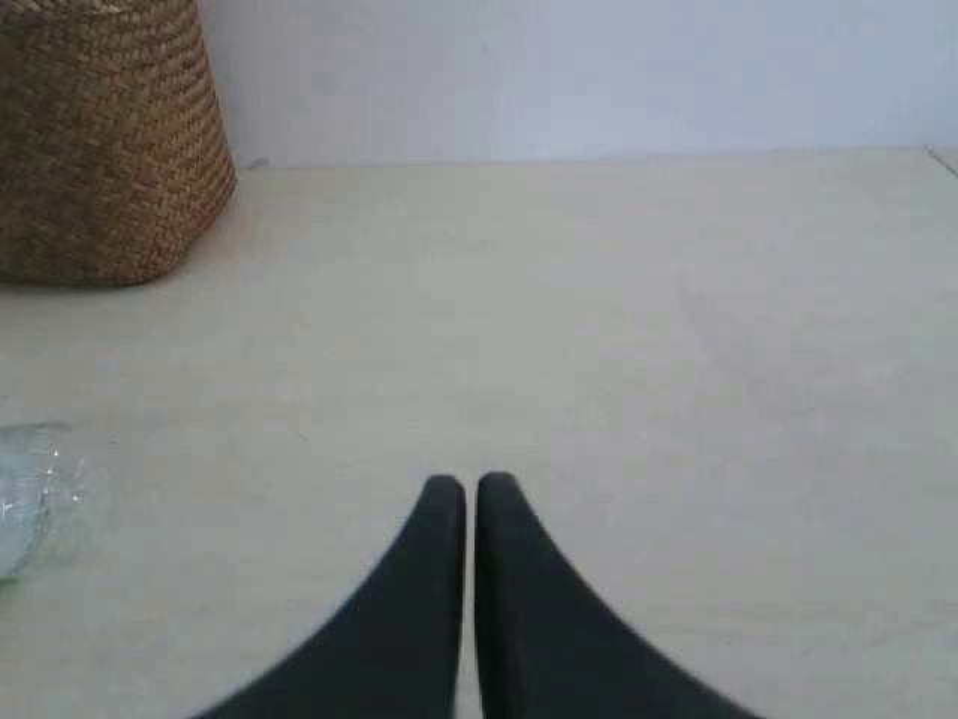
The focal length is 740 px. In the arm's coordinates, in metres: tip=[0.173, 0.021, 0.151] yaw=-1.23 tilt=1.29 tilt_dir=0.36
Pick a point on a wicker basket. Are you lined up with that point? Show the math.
Wicker basket: at (117, 173)
Spot straight below the gripper: below the picture
Error right in the picture ≈ -0.233 m
Error up in the picture ≈ 0.369 m
Picture right, in the arm's axes = (cos(yaw), sin(yaw)) = (cos(-1.23), sin(-1.23)) = (0.334, -0.942)
Picture up, in the arm's axes = (-sin(yaw), cos(yaw)) = (0.942, 0.334)
Move = error right * picture right + error up * picture up = -0.233 * (0.334, -0.942) + 0.369 * (0.942, 0.334) = (0.270, 0.343) m
Goal = tip + move = (0.173, 0.021) + (0.270, 0.343) = (0.443, 0.364) m
Distance to move = sqrt(0.270^2 + 0.343^2) = 0.437 m
Lined up (within 0.02 m)? 0.437 >= 0.02, so no
